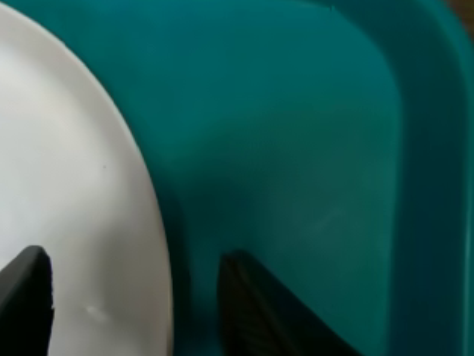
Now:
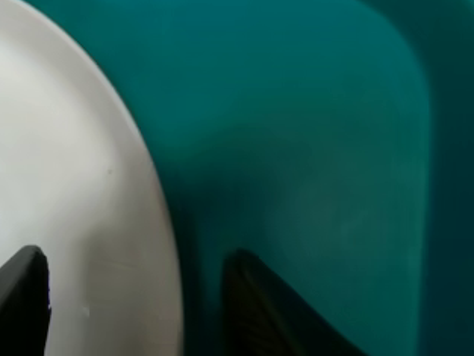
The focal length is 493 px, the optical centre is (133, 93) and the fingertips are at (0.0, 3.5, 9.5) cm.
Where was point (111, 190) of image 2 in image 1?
[111, 195]
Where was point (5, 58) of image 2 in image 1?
[9, 69]
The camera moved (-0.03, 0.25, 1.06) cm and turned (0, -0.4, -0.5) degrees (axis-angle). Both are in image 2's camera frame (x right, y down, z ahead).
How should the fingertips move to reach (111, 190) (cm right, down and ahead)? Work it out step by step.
In image 1: (111, 195)
Lens distortion: small
Corrected for the turn = (111, 195) rotated by (0, 0.4, 0.5) degrees = (114, 195)
Parallax in y = 195 - 190 = 5 px, too small to triangulate
Estimated depth ≈ 12.0 cm
Right of the camera = (x - centre x) × depth / focal length = (111 - 133) × 12.0 / 493 = -0.5 cm
Down from the camera = (y - centre y) × depth / focal length = (190 - 93) × 12.0 / 493 = 2.4 cm
Offset = (right, down, depth) - fingertips = (-0.5, 2.4, 12.0) - (0.0, 3.5, 9.5) = (-0.5, -1.1, 2.5) cm
If I closed now, would that point be between the fingertips? no
